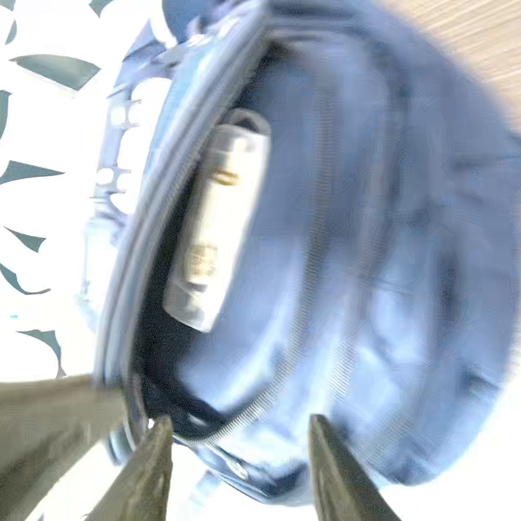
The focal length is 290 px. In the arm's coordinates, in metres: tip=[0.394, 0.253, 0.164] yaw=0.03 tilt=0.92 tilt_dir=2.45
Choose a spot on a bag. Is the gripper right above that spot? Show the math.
Bag: at (365, 324)
Spot straight below the gripper: (390, 354)
Gap right in the image ≈ 0.012 m (measured in the arm's xy plane; from this camera angle, the point appears left of the landing spot)
Gap up in the image ≈ 0.026 m
Image right, in the arm's axes = (cos(yaw), sin(yaw)) = (cos(0.03), sin(0.03)) = (1.000, 0.030)
Image up, in the arm's axes = (-sin(yaw), cos(yaw)) = (-0.030, 1.000)
Move = gap right · image right + gap up · image up = 0.012 · (1.000, 0.030) + 0.026 · (-0.030, 1.000) = (0.011, 0.026) m
Target = tip + move = (0.394, 0.253) + (0.011, 0.026) = (0.405, 0.279) m
Length of the move = √(0.011² + 0.026²) = 0.028 m
Lined up (within 0.02 m)? 0.028 ≥ 0.02, so no
